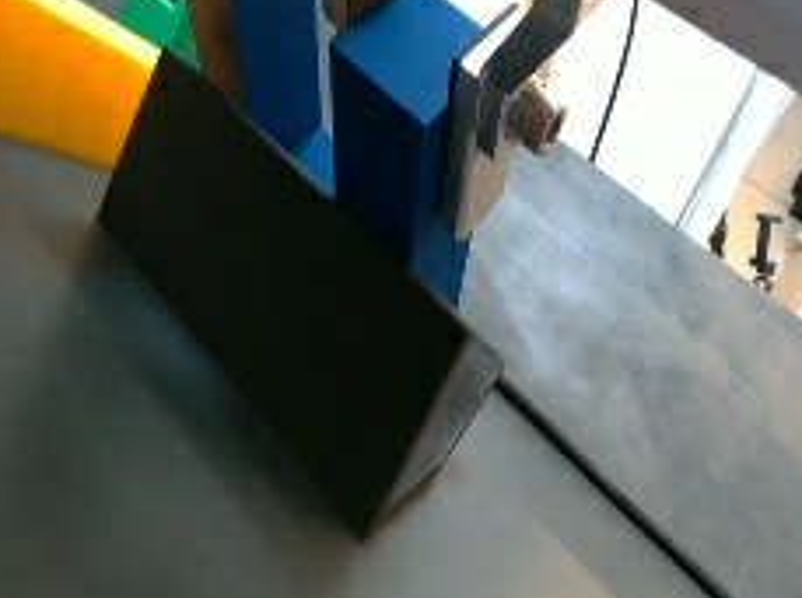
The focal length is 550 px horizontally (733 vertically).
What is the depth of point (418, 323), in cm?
13.5
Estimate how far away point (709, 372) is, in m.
0.371
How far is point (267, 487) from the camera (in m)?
0.129
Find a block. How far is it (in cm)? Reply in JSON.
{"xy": [369, 382], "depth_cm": 13.9}
